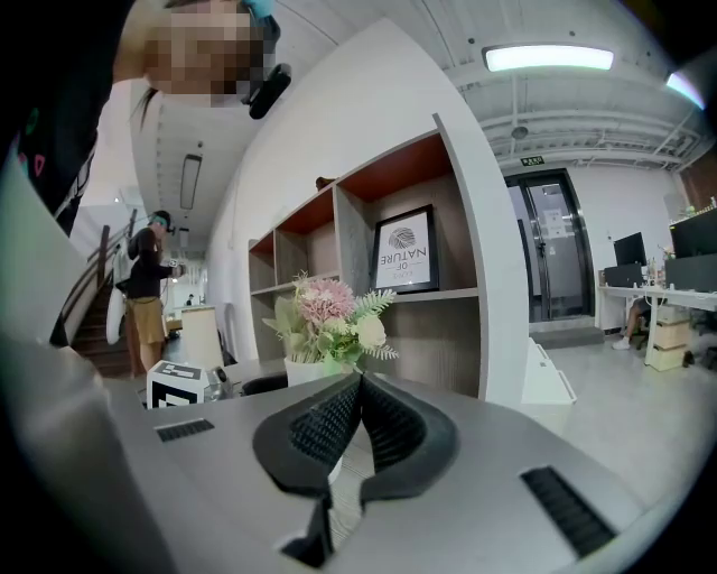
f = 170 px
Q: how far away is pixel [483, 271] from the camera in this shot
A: 232 mm
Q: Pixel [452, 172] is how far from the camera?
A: 352 mm
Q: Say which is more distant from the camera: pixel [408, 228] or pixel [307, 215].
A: pixel [307, 215]
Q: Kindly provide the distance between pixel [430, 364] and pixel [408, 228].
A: 359 mm
